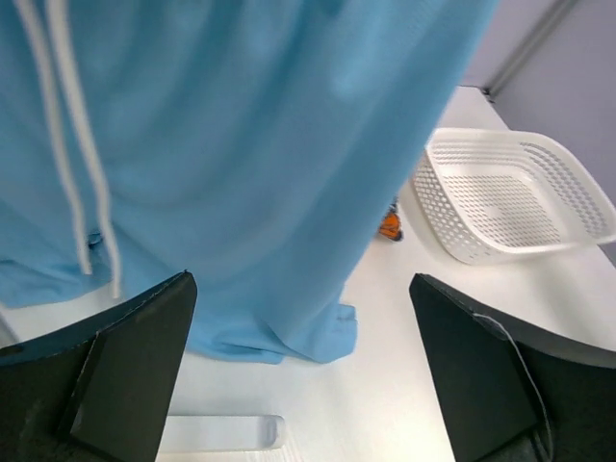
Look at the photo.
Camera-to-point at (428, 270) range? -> About 55.9 cm
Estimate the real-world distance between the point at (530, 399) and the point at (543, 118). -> About 99.0 cm
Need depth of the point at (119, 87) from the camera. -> About 18.0 cm
